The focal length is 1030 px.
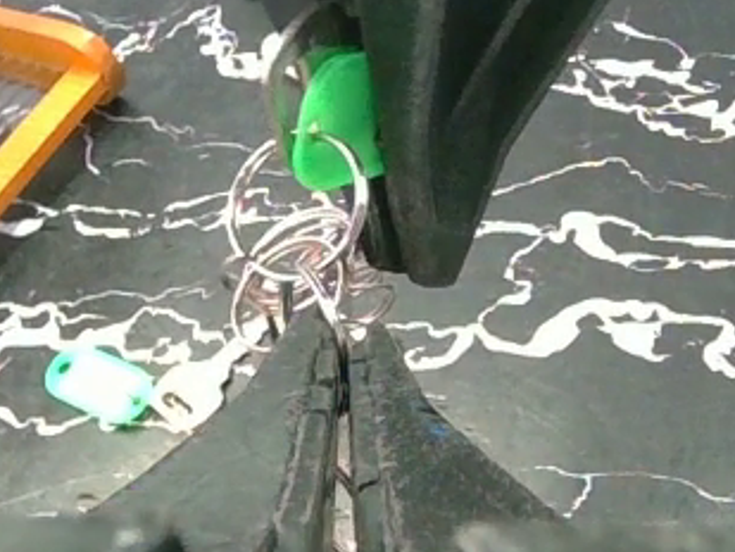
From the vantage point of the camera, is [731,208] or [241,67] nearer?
[731,208]

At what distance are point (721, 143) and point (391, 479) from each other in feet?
1.140

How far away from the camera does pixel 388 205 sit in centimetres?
17.9

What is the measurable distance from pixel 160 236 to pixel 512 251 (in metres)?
0.144

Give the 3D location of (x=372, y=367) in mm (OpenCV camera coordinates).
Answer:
(1, 11, 121)

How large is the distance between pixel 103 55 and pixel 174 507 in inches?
15.78

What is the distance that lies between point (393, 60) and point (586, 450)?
216mm

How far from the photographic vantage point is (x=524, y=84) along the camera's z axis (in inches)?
7.14

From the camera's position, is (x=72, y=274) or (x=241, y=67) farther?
(x=241, y=67)

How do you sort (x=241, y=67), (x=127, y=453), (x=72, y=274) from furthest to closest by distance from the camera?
(x=241, y=67) → (x=72, y=274) → (x=127, y=453)

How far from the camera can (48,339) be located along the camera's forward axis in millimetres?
401

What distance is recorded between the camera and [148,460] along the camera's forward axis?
36.0cm

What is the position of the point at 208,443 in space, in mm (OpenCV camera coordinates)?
(-15, 15, 96)

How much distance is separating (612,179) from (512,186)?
0.038 meters

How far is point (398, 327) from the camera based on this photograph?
1.232ft

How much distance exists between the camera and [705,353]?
34.8 cm

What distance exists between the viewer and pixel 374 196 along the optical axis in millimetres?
176

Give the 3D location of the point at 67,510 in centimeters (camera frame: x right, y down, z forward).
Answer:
(-10.3, 8.0, 35.6)

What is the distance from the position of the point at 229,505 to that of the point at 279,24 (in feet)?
0.326

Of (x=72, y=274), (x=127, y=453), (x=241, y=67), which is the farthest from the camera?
(x=241, y=67)

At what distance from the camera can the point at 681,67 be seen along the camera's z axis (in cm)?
42.6

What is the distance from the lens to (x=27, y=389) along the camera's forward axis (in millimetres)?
388

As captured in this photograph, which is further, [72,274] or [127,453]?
[72,274]
